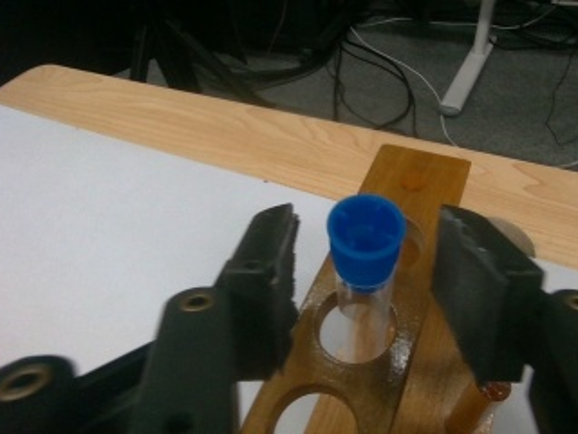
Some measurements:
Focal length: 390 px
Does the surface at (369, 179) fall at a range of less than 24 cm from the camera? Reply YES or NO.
YES.
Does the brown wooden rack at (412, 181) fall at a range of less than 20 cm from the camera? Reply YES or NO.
YES.
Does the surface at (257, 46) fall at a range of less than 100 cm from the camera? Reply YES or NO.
NO.
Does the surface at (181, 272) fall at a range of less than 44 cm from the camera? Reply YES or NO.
YES.
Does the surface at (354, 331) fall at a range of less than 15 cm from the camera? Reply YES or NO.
YES.
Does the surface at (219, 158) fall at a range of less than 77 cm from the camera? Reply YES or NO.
YES.
